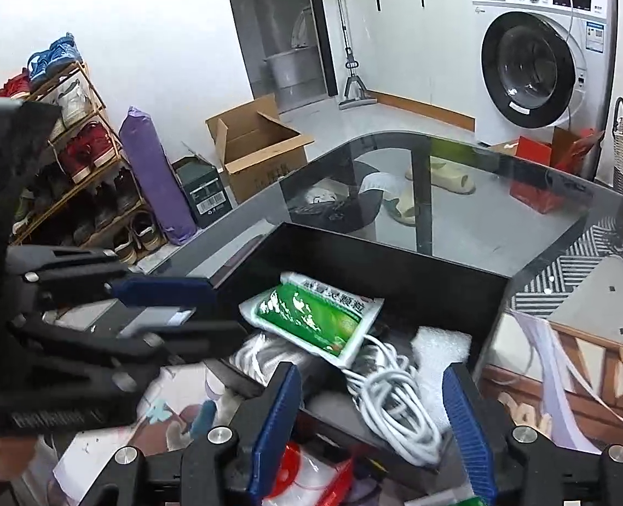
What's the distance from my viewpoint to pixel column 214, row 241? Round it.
45 cm

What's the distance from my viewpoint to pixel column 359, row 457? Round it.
15 cm

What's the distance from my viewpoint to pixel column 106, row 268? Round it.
16 cm

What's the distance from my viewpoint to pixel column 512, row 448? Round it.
6 cm

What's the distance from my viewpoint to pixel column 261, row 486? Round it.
6 cm

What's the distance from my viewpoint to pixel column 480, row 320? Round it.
19 cm

